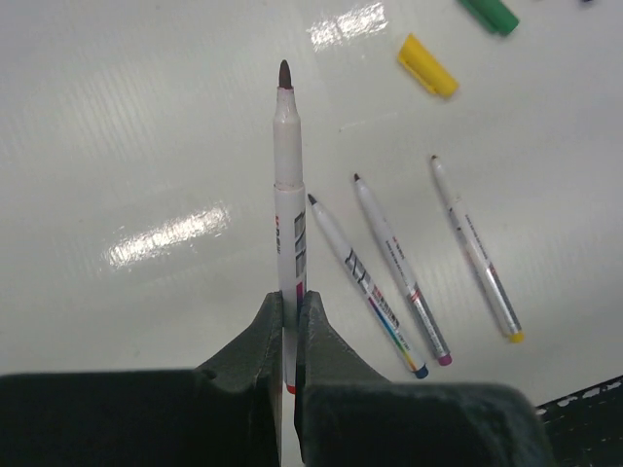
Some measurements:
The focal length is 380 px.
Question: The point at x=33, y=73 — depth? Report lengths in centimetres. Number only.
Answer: 21.3

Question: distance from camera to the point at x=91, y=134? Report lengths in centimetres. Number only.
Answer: 21.8

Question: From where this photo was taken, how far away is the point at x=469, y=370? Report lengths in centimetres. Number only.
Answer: 24.8

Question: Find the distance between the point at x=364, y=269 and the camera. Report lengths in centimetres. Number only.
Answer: 23.2

